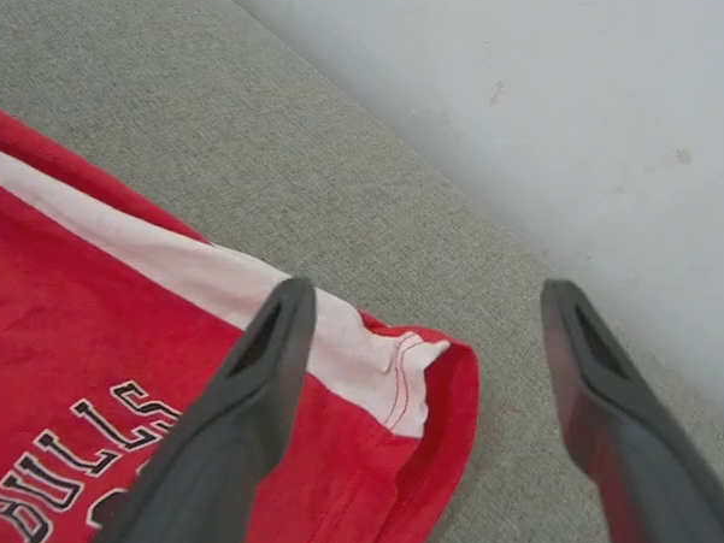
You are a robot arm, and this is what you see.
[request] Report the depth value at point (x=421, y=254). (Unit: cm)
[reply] I'd say 31.4 cm.
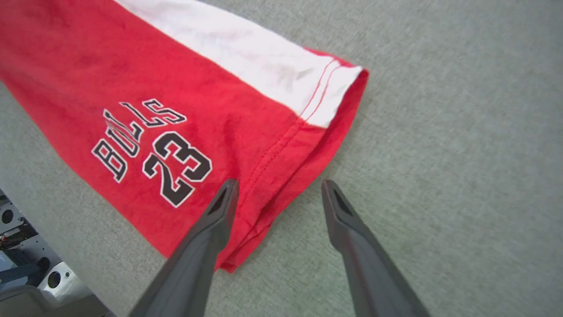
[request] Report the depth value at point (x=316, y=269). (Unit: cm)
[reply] I'd say 13.2 cm.
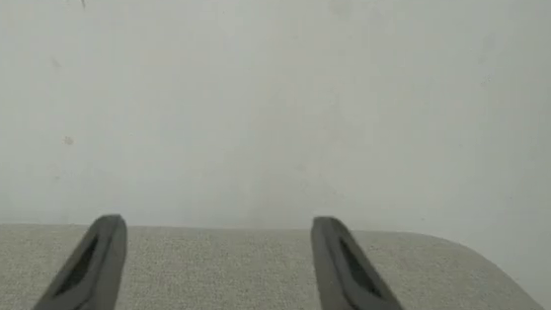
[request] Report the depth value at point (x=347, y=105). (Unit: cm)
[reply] I'd say 57.1 cm.
